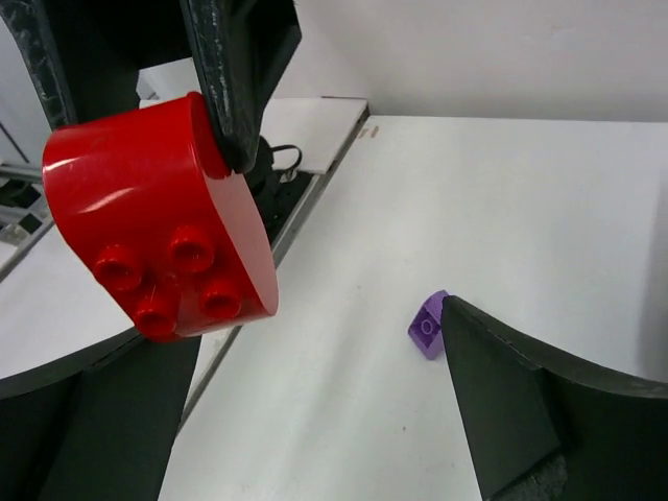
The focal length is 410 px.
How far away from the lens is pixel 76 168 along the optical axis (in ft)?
0.272

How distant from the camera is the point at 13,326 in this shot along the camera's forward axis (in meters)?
0.602

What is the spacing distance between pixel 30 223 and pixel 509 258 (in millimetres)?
805

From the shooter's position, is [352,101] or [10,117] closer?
[352,101]

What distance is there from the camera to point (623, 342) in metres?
0.361

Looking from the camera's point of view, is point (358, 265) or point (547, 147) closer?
point (358, 265)

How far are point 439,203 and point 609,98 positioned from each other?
277 mm

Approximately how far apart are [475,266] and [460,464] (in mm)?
203

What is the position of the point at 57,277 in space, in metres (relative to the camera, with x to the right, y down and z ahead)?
(-0.441, 0.038, 0.648)

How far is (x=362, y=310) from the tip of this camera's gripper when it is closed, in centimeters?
31.2

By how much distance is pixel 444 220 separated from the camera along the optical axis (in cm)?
50.5

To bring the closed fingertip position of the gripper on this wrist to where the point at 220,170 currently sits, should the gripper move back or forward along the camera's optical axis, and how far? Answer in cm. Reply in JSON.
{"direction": "back", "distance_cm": 5.2}

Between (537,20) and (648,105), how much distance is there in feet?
0.617

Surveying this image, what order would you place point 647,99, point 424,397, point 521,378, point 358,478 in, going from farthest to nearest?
point 647,99 → point 424,397 → point 358,478 → point 521,378

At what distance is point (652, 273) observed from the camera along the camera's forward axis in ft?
1.286

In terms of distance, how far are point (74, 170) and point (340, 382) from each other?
362mm

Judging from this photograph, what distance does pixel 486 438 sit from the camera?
0.105 meters

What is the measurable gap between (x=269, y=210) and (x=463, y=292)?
0.276m

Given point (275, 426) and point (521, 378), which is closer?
point (521, 378)

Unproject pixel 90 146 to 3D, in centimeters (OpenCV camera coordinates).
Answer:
(-5.1, -2.2, 8.4)

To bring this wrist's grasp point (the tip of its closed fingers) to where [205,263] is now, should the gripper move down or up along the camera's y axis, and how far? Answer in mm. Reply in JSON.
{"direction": "up", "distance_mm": 17}

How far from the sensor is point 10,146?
1.231 meters

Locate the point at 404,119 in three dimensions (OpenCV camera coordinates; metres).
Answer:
(0.110, -0.215, 0.661)

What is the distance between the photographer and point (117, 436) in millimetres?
91

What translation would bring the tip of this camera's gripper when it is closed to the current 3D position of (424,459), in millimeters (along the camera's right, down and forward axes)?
(80, 155, 196)

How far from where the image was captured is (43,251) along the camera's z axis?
708 millimetres

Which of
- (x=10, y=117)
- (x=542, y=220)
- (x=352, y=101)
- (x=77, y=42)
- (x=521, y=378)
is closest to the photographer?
(x=521, y=378)
